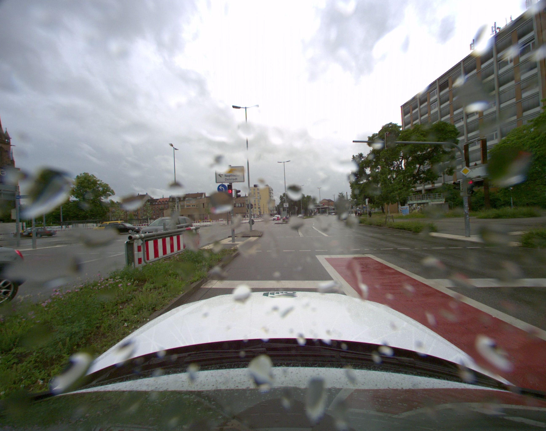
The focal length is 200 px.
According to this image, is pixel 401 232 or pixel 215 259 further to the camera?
pixel 401 232

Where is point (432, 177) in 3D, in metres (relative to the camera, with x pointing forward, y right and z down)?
(38.25, 29.23, -6.80)

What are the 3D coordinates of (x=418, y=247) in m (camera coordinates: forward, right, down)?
(8.90, 6.15, 1.42)

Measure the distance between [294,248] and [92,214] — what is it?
94.0 metres

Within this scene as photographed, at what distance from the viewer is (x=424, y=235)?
14.4 meters

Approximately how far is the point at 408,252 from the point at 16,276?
10.5 m

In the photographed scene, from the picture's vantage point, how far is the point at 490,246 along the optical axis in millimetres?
8427

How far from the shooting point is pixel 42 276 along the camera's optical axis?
4.26 meters

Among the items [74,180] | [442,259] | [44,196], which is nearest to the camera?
[442,259]

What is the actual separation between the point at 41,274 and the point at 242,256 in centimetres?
507

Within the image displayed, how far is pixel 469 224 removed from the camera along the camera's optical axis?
16.8 metres

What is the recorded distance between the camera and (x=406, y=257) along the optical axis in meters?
6.82

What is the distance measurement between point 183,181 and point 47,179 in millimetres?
94106

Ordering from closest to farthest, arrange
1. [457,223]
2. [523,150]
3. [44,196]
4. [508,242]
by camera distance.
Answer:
[508,242], [523,150], [457,223], [44,196]

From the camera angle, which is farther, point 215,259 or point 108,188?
point 108,188

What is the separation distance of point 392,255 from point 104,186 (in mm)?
96545

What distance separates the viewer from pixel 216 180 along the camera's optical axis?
12064 millimetres

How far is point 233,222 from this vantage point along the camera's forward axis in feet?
157

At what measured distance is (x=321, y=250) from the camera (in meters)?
8.88

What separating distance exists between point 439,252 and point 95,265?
12226mm

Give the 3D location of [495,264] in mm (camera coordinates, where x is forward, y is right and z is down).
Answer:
(5655, 6047, 1368)

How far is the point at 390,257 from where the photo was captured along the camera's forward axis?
710 cm

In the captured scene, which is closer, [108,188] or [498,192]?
[498,192]
